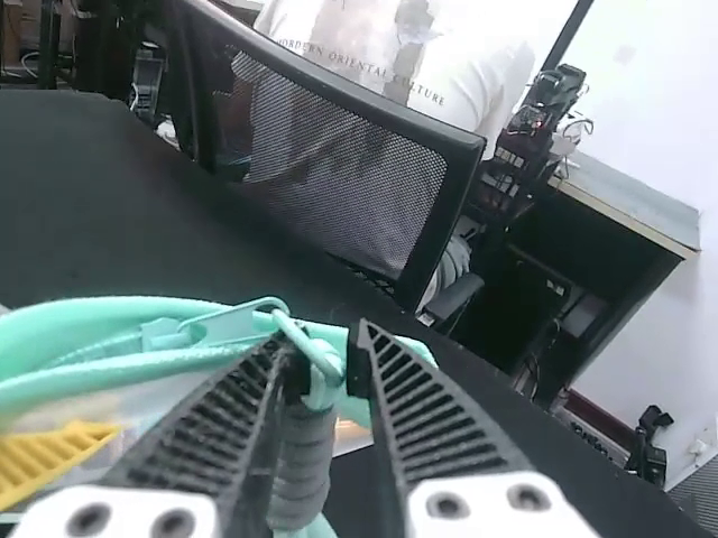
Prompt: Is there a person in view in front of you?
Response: Yes

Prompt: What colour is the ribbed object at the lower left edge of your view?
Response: Yellow

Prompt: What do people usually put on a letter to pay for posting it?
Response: A postage stamp

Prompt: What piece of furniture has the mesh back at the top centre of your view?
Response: An office chair

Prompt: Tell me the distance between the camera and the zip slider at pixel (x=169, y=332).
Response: 121 millimeters

